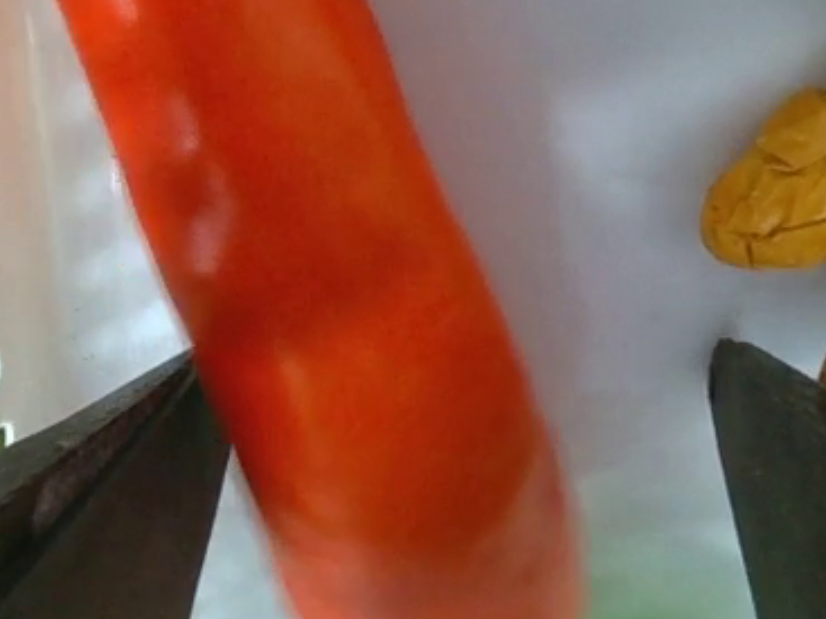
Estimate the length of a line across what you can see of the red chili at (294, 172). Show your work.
Real span ≈ 3.3 cm
Edge pixels: (142, 232), (413, 126)
Span in the image = √((413 − 142)² + (232 − 126)²) = 291 px
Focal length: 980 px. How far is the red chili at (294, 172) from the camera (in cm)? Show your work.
Depth = focal length × real span / span in the image = 980 × 3.3 / 291 = 11.1 cm
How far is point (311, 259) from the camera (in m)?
0.108
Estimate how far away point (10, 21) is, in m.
0.124
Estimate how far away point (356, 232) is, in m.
0.108
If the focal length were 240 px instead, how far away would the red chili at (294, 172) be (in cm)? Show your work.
Depth = focal length × real span / span in the image = 240 × 3.3 / 291 = 2.7 cm
